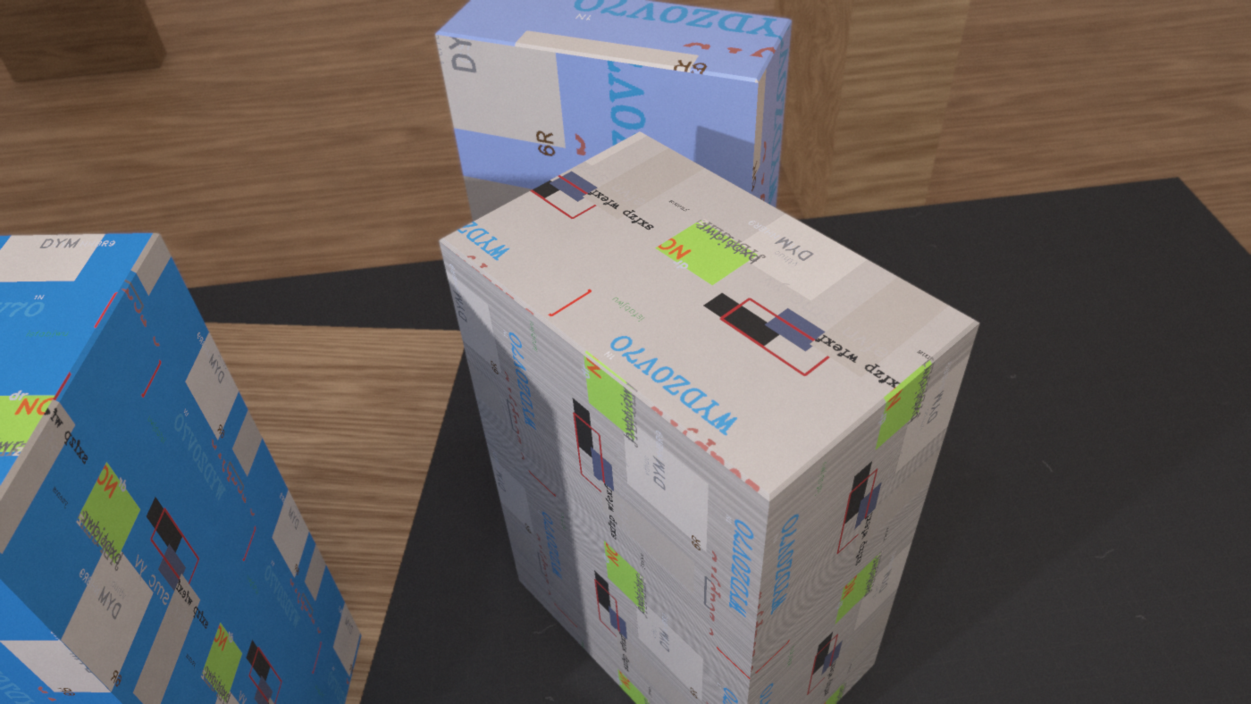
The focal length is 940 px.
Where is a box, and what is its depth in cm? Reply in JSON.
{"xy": [702, 424], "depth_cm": 18.2}
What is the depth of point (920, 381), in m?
0.193
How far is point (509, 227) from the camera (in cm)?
22.8
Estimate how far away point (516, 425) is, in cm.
25.3
